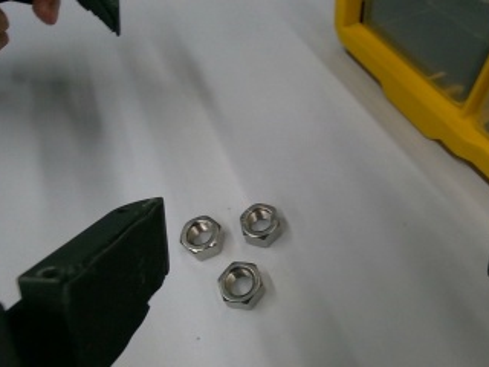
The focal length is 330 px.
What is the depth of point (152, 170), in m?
0.22
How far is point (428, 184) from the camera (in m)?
0.20
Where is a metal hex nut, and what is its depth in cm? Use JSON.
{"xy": [260, 236], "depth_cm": 18.0}
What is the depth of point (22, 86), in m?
0.28
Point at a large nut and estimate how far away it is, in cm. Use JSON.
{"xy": [200, 236], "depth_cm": 19.0}
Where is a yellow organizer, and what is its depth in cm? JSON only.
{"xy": [485, 68], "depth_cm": 17.3}
